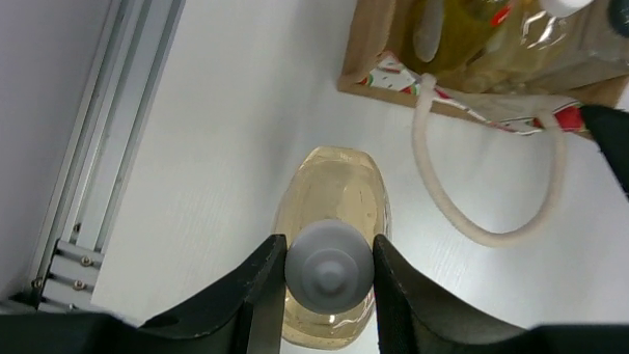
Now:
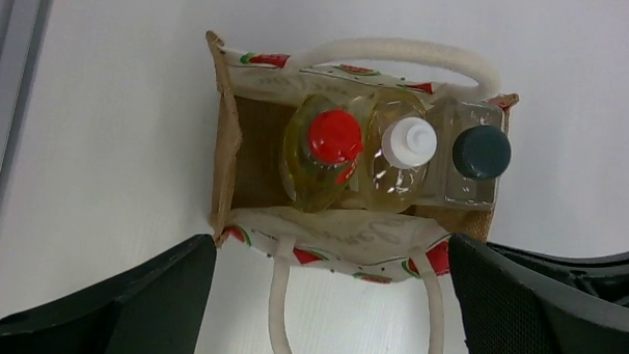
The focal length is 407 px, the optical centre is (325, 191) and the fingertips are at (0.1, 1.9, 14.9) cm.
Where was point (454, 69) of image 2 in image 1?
out of view
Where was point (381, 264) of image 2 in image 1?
[505, 122]
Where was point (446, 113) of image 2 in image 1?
out of view
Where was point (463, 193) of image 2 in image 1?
[610, 50]
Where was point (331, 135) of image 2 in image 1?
out of view
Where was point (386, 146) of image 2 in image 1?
out of view
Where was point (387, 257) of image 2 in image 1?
[511, 118]
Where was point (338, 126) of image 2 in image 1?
out of view
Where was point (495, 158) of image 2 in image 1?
out of view
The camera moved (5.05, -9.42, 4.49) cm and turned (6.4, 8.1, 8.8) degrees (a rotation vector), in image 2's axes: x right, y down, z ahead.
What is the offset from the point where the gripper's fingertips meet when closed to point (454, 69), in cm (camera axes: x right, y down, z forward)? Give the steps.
Match in image 1: out of view, so can't triangulate
Estimated depth: about 17.4 cm
Right of the camera = (x - centre x) * depth / focal length = (454 - 325) * 17.4 / 407 = 5.5 cm
Down from the camera = (y - centre y) * depth / focal length = (69 - 191) * 17.4 / 407 = -5.2 cm
From the fingertips = (right, down, depth) - fingertips = (5.5, -5.2, 17.4) - (0.1, 1.9, 14.9) = (5.4, -7.1, 2.5) cm
Between the fingers? no
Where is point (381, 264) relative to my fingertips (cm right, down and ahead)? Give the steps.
Match in image 1: (505, 122)
Lens distortion: small
Corrected for the turn = (505, 122) rotated by (-6.4, -8.1, -8.8) degrees = (430, 149)
Shift in y = 149 - 264 = -115 px
Pixels from centre = 149 - 191 = -42 px
Depth = (focal length * move down - pixels from centre * move ahead) / shift = (407 * (-9.42) - (-42) * 4.49) / (-115) = (-3833.94 - (-188.58)) / (-115) = -3645.36 / (-115) = 31.7 cm
Right of the camera = (x - centre x) * depth / focal length = (381 - 325) * 31.7 / 407 = 4.4 cm
Down from the camera = (y - centre y) * depth / focal length = (264 - 191) * 31.7 / 407 = 5.7 cm
From the fingertips = (right, down, depth) - fingertips = (4.4, 5.7, 31.7) - (0.1, 1.9, 14.9) = (4.3, 3.8, 16.8) cm
Between the fingers? no
